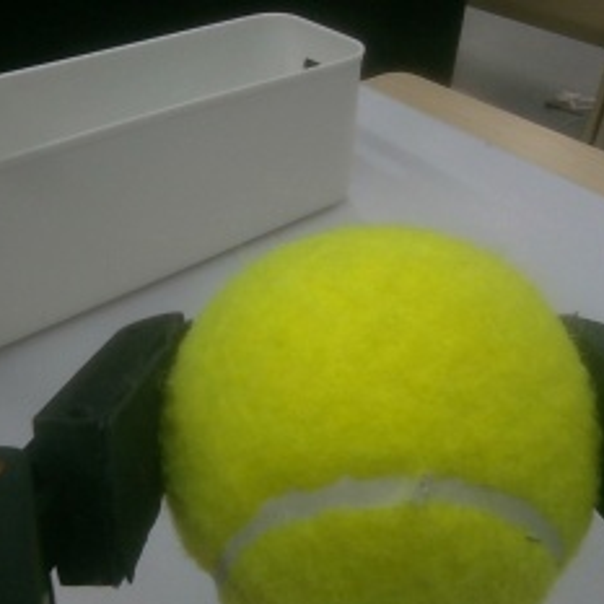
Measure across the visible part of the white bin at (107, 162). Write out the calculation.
True span ~ 13.1 cm
Opposite edges: (49, 66), (103, 301)
Span in pixels = sqrt((103 - 49)**2 + (301 - 66)**2) = 241 px
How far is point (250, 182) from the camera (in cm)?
30.7
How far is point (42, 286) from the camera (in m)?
0.265
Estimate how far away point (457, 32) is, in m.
1.299
